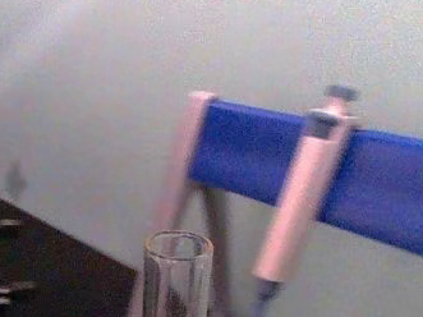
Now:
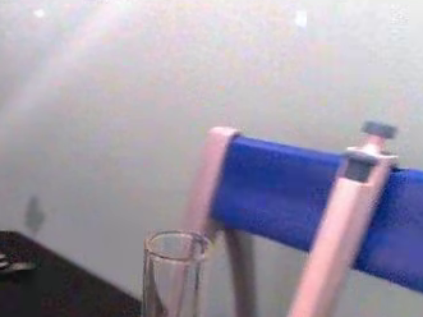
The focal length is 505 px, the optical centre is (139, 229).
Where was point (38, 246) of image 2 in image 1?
[19, 210]
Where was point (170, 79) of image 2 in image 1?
[151, 46]
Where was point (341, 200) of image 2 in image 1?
[307, 158]
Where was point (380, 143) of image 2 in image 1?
[342, 105]
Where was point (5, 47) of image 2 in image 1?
out of view
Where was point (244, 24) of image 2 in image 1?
out of view
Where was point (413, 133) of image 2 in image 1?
[375, 99]
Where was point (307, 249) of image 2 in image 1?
[275, 204]
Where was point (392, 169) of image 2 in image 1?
[354, 129]
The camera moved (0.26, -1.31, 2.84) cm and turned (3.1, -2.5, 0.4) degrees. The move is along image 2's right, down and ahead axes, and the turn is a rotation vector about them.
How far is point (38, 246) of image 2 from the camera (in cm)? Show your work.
Match in image 1: (19, 210)
Lens distortion: small
Corrected for the turn = (19, 210) rotated by (-3.1, 2.5, -0.4) degrees = (42, 238)
Shift in y = 238 - 246 = -8 px, too small to triangulate
Depth by eye: about 87.4 cm
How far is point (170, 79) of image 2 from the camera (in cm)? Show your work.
Match in image 1: (151, 46)
Lens distortion: small
Corrected for the turn = (151, 46) rotated by (-3.1, 2.5, -0.4) degrees = (172, 76)
Shift in y = 76 - 79 = -3 px, too small to triangulate
Depth by eye: about 57.9 cm
